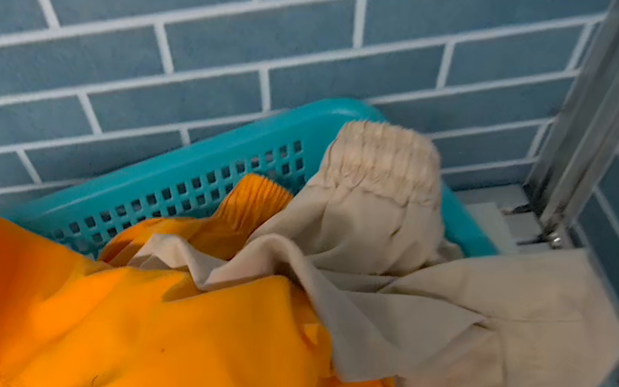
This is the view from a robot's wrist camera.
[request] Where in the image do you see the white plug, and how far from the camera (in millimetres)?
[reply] not in frame
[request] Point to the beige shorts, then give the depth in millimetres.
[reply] column 445, row 317, 247 millimetres
